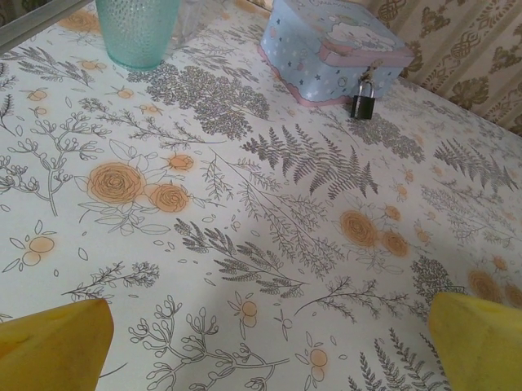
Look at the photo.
From the camera's view, does putting your hand on the right side of the cup and pushing move the cup toward the padlock?
Answer:
No.
Which would be the incorrect pick if the instruction was 'take the one on the left in this view', the padlock or the cup?
Answer:
The padlock.
Would a camera move just long enough to touch the cup be too short to touch the padlock?
Answer:
Yes.
If the photo is revealed on screen with an upward wipe, which of the cup or the padlock shows up first?
Answer:
The padlock.
